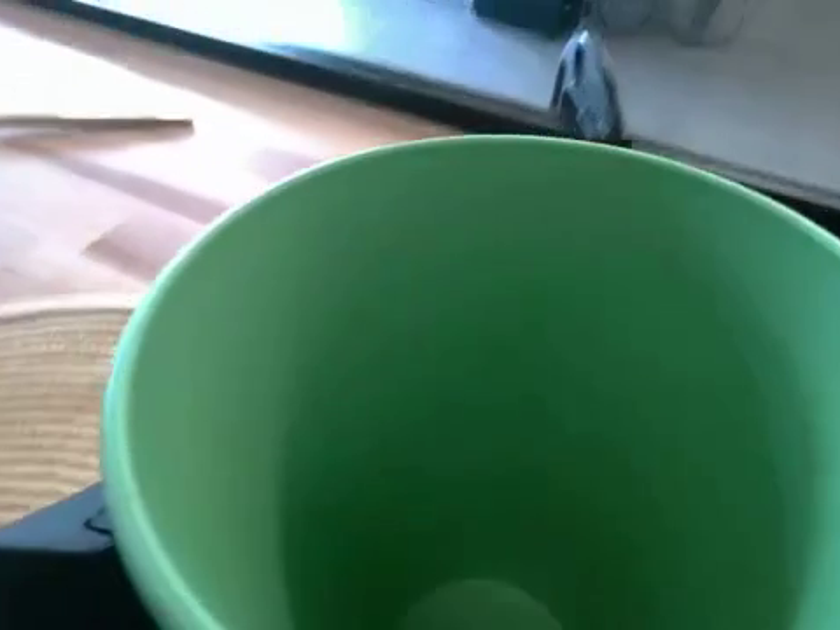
<question>how much do i slide the jaws over and up or down so they're lined up on the cup at x=541, y=385</question>
<answer>right 0.008 meters, up 0.005 meters</answer>
